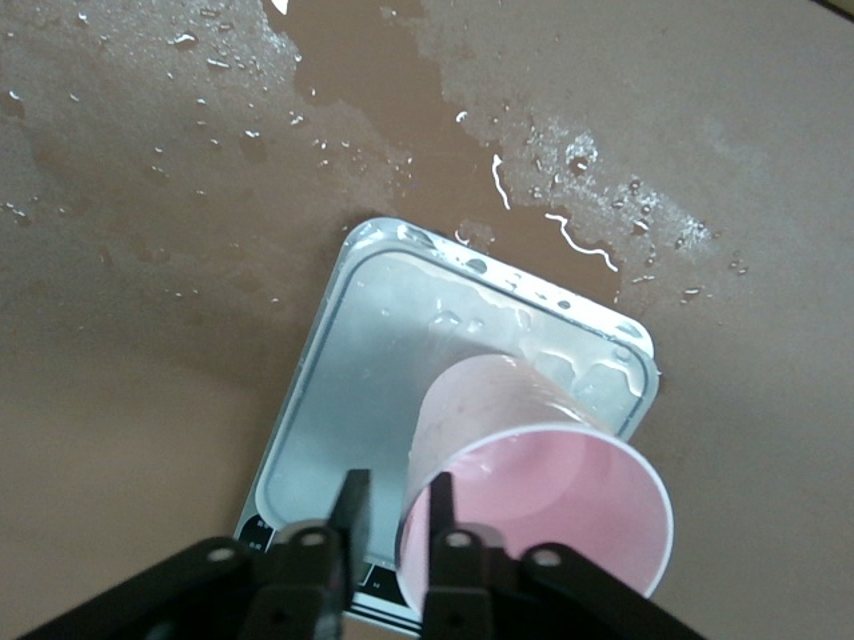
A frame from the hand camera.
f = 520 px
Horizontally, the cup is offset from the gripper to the right.
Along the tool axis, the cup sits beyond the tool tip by 4.9cm.
